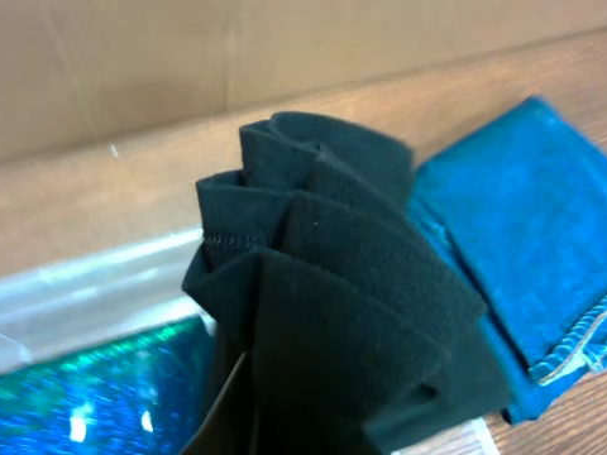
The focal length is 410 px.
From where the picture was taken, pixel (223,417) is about 6.3 cm away.
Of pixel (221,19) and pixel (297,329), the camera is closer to pixel (297,329).
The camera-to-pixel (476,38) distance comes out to 55.1 cm.
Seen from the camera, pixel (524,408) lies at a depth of 37.0 cm.
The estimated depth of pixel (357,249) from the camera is 9.2 cm.
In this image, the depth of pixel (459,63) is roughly 57.4 cm.
